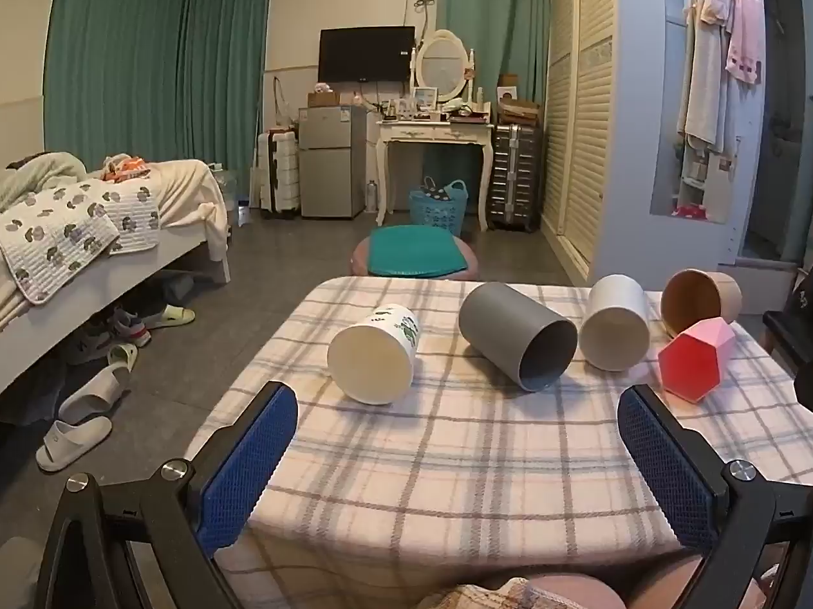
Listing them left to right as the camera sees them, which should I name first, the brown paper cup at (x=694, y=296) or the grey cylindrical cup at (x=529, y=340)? The grey cylindrical cup.
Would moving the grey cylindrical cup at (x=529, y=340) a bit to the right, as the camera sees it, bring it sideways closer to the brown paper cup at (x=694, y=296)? Yes.
